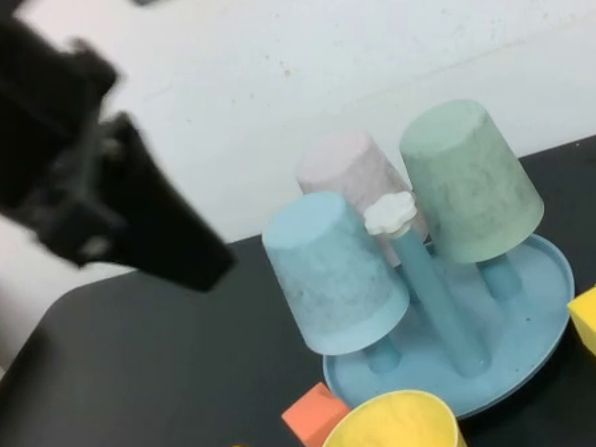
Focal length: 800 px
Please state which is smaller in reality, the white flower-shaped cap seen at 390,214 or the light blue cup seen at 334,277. The white flower-shaped cap
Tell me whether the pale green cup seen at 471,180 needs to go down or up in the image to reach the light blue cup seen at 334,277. Down
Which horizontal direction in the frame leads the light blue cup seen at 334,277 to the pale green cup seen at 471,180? Right
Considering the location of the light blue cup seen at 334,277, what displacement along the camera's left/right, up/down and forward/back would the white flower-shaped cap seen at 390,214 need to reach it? Left: 1.2 in, down: 1.4 in and forward: 0.9 in
